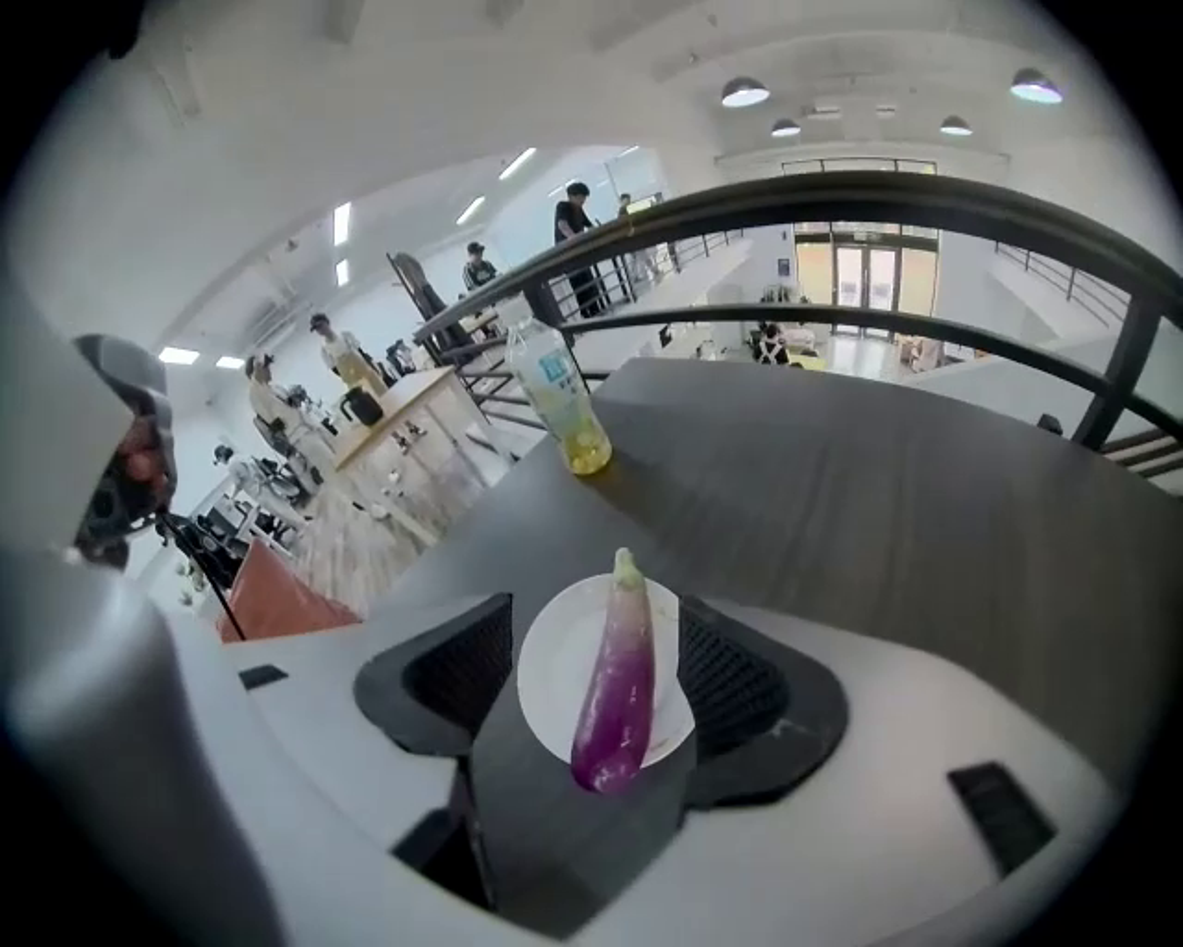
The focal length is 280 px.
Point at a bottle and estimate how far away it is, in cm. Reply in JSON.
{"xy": [566, 411], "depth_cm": 29.7}
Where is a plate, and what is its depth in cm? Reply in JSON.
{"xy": [551, 687], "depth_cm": 18.5}
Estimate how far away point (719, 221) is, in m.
0.34
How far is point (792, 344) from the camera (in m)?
4.52
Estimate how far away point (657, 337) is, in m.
3.58
